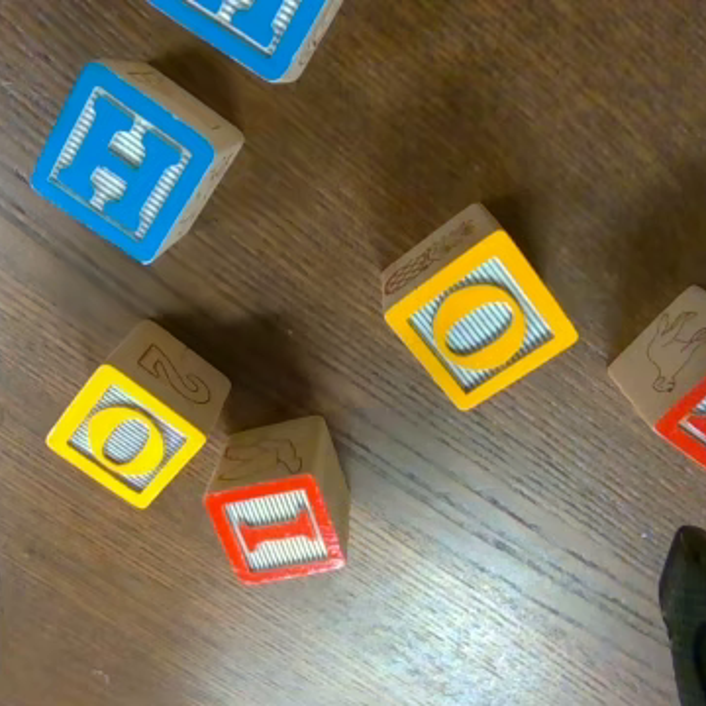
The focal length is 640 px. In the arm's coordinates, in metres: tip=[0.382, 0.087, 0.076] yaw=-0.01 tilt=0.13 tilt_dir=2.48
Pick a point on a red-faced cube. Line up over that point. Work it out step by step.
Red-faced cube: at (279, 497)
Where the gripper would land: (338, 365)
Offset right in the image ≈ -0.012 m
Offset up in the image ≈ -0.023 m
Image right, in the arm's axes = (cos(yaw), sin(yaw)) = (cos(-0.01), sin(-0.01)) = (1.000, -0.010)
Image up, in the arm's axes = (-sin(yaw), cos(yaw)) = (0.010, 1.000)
Move = offset right * image right + offset up * image up = -0.012 * (1.000, -0.010) + (-0.023) * (0.010, 1.000) = (-0.012, -0.023) m
New position = tip + move = (0.382, 0.087) + (-0.012, -0.023) = (0.370, 0.064) m
Distance to move = sqrt((-0.012)^2 + (-0.023)^2) = 0.026 m
Lined up already (within 0.02 m)? 0.026 >= 0.02, so no
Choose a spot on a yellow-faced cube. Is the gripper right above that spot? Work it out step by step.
Yellow-faced cube: at (475, 316)
Where the gripper would land: (338, 365)
Offset right in the image ≈ 0.030 m
Offset up in the image ≈ 0.025 m
Image right, in the arm's axes = (cos(yaw), sin(yaw)) = (cos(-0.01), sin(-0.01)) = (1.000, -0.010)
Image up, in the arm's axes = (-sin(yaw), cos(yaw)) = (0.010, 1.000)
Move = offset right * image right + offset up * image up = 0.030 * (1.000, -0.010) + 0.025 * (0.010, 1.000) = (0.030, 0.025) m
New position = tip + move = (0.382, 0.087) + (0.030, 0.025) = (0.412, 0.112) m
Distance to move = sqrt(0.030^2 + 0.025^2) = 0.039 m
Lined up (within 0.02 m)? 0.039 >= 0.02, so no
